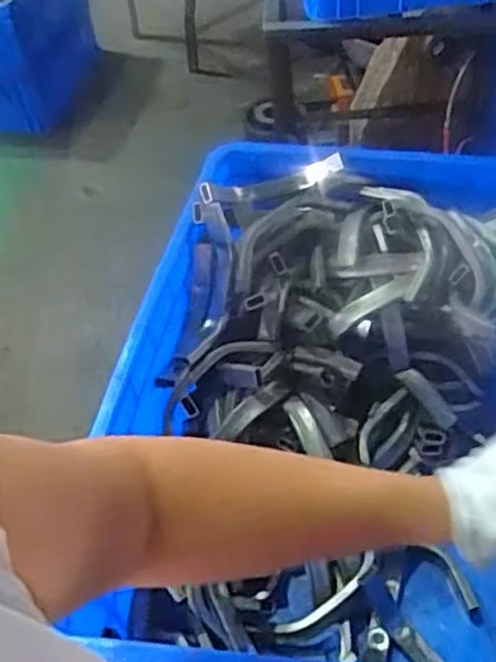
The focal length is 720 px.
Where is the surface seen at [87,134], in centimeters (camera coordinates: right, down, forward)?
(-47.5, -58.7, 215.2)

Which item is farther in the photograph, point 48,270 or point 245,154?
point 48,270

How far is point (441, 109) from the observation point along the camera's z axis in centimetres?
170.3

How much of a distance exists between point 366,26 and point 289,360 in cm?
92.5

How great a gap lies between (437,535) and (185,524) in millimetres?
142

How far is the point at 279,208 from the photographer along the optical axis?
0.736m

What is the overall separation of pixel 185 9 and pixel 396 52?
97.6 centimetres

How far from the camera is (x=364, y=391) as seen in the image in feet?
2.426

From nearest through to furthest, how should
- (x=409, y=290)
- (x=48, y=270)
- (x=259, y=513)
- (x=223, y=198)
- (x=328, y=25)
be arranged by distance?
(x=259, y=513), (x=409, y=290), (x=223, y=198), (x=328, y=25), (x=48, y=270)

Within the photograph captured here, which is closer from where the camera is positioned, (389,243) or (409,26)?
(389,243)

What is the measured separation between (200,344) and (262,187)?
7.81 inches

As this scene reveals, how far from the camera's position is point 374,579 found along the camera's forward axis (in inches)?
24.88

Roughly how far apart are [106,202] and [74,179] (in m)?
0.124

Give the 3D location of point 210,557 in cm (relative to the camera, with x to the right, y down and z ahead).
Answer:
(-2.0, 12.4, 41.1)

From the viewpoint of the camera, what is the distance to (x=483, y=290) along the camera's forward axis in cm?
67.8

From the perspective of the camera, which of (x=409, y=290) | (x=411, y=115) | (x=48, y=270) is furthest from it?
(x=48, y=270)

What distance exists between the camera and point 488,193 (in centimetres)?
73.7

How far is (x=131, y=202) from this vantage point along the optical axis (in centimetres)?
208.6

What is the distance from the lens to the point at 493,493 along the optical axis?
0.398m

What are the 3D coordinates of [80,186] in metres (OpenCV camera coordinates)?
(-0.486, -0.424, 2.124)

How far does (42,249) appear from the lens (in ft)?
7.001

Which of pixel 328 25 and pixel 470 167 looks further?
pixel 328 25

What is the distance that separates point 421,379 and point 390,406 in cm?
4.6
